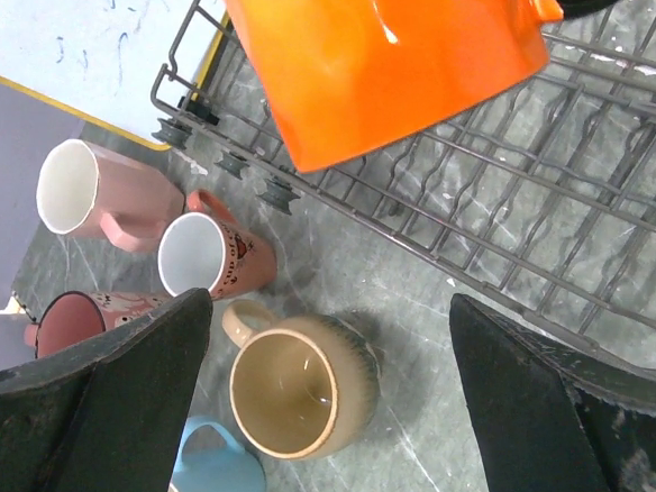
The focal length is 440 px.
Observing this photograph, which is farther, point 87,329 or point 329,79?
point 87,329

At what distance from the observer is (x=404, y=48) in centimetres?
11.1

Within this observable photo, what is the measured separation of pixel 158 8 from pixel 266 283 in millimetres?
289

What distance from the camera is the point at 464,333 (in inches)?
5.41

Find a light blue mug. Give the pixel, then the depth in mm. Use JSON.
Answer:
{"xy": [217, 475], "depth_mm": 338}

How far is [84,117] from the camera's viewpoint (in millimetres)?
436

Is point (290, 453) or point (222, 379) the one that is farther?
point (222, 379)

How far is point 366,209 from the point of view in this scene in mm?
374

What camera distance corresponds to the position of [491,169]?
0.33 metres

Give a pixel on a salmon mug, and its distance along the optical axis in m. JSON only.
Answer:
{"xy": [212, 256], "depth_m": 0.383}

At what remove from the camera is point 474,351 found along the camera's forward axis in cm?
12.8

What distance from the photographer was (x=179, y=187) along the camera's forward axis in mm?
473

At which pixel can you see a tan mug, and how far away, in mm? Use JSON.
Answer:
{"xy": [299, 386], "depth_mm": 357}

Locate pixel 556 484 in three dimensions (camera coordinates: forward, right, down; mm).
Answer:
(81, 43, 45)

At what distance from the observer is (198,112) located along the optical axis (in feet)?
1.44

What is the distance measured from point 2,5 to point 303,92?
455 millimetres

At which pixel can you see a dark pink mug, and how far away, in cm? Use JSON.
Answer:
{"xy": [82, 319], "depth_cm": 38.1}

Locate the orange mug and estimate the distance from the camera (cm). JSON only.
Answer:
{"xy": [391, 55], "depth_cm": 11.2}

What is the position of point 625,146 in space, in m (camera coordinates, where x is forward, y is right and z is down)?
(0.294, 0.202, -0.068)

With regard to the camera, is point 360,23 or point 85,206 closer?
point 360,23

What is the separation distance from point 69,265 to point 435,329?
45.2 cm

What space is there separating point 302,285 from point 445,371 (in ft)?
0.46
